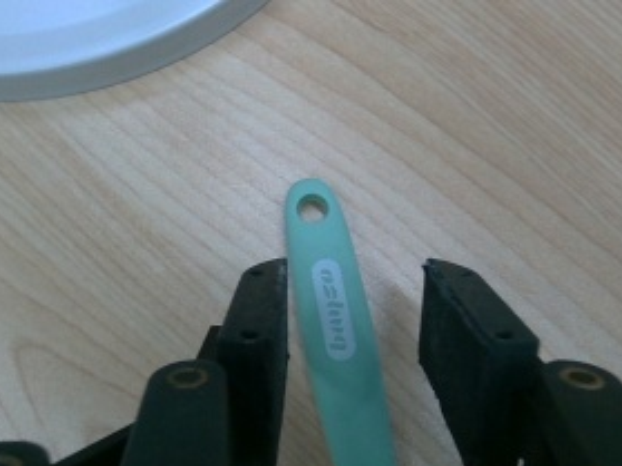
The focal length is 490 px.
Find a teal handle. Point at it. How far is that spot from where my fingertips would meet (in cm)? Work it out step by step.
Where the fingertips would meet: at (354, 295), depth ~ 11.2 cm
Teal handle: at (335, 319), depth ~ 12.0 cm
Forward = object depth - fingertip depth = 12.0 - 11.2 = 0.8 cm
Right of the fingertips ~ -0.4 cm
Down from the fingertips ~ 0.7 cm
Distance = sqrt(forward**2 + right**2 + down**2) = sqrt(0.8**2 + (-0.4)**2 + 0.7**2) = 1.1 cm
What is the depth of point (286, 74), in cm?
13.7
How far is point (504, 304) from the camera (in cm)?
7.9
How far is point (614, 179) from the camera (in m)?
0.13
